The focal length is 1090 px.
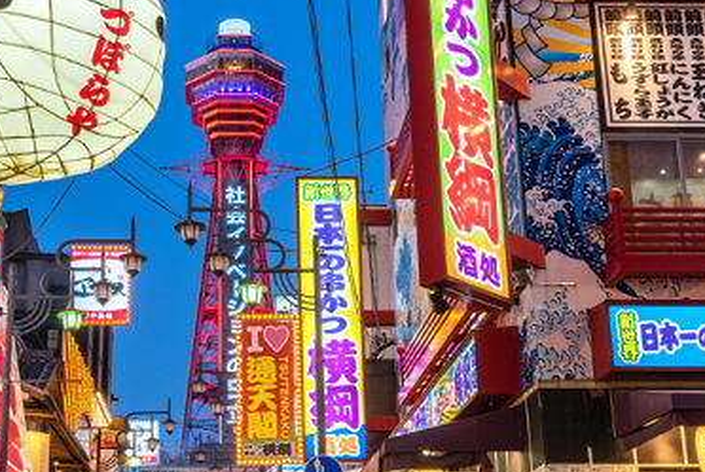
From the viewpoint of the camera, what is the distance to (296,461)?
86.4 feet

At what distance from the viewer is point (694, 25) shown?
1693 centimetres

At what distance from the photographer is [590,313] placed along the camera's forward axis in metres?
14.5

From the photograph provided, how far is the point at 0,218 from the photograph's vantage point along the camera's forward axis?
2025 cm

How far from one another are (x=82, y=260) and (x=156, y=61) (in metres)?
29.7

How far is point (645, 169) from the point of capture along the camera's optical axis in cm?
1609

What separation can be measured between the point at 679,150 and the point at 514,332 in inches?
145

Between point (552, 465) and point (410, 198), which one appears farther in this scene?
point (410, 198)

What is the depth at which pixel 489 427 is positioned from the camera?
48.5ft

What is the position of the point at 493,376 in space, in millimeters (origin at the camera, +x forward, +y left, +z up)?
(14998, -1894, -1906)

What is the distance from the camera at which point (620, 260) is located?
14639mm

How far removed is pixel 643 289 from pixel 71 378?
34.3m

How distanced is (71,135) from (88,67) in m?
0.47

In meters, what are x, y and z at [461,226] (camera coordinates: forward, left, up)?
(12.95, -1.25, 0.10)

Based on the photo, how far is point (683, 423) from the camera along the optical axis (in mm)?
12751

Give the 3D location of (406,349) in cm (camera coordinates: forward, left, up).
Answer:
(2377, -115, -246)

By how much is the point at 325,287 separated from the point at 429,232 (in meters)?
10.8

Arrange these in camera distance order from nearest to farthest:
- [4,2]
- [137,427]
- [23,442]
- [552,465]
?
[4,2] → [552,465] → [23,442] → [137,427]

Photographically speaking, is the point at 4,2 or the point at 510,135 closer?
the point at 4,2

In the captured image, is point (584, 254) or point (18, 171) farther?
point (584, 254)

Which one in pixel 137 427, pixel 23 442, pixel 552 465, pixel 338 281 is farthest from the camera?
pixel 137 427

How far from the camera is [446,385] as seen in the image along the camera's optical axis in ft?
58.2

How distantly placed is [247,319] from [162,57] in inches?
774
